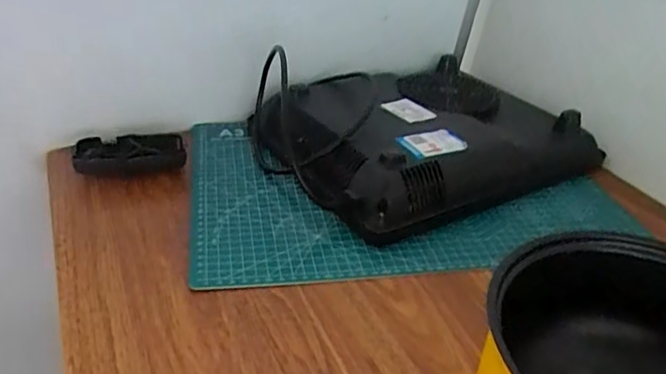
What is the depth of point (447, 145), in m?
0.611
